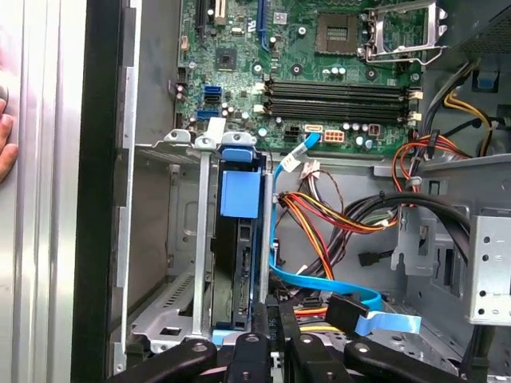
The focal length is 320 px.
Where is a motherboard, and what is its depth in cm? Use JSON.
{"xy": [275, 67], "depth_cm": 31.8}
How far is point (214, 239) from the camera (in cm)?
18.7
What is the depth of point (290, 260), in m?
0.338
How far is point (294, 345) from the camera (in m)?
0.110
